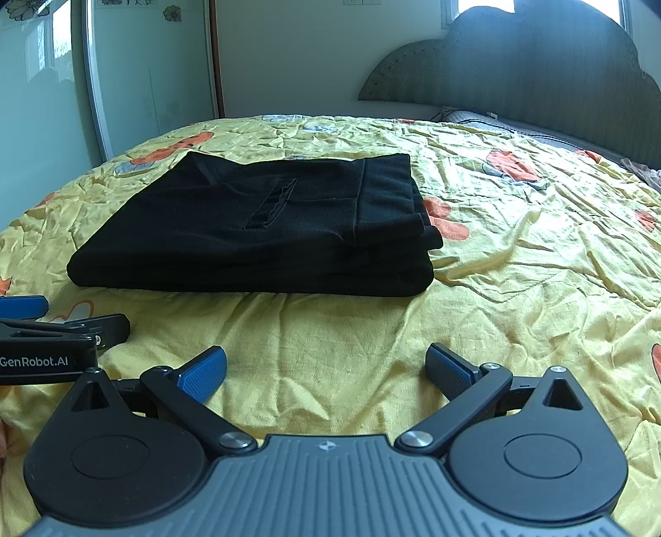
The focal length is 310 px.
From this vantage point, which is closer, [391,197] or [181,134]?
[391,197]

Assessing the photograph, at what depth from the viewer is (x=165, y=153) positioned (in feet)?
1.53

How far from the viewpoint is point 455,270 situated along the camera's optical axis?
198 mm

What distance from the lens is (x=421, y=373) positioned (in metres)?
0.14

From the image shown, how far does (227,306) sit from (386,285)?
9.7 cm

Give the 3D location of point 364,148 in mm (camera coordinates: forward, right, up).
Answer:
(429, 56, 190)

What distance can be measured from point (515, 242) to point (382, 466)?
0.24 meters

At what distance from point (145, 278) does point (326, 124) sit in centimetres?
54.7

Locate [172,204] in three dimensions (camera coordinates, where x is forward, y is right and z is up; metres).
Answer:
(0.240, -0.134, 0.063)

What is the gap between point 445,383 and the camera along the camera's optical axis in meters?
0.11

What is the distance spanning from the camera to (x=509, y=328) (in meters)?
0.16

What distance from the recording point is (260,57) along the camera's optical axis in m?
1.24

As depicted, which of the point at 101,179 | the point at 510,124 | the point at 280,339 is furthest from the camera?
the point at 510,124

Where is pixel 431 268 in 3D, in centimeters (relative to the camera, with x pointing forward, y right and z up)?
(18.1, 6.4, 0.5)

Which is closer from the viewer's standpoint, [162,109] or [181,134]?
[181,134]

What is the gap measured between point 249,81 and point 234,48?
0.21 meters

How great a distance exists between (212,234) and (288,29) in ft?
4.92

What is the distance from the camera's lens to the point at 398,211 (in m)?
0.21

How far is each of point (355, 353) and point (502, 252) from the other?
150 millimetres

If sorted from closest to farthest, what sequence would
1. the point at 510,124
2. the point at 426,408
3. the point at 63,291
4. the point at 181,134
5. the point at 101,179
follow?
the point at 426,408 < the point at 63,291 < the point at 101,179 < the point at 181,134 < the point at 510,124

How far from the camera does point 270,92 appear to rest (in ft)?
4.45

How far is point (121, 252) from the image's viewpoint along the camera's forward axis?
176 mm

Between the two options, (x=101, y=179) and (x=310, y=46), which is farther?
(x=310, y=46)
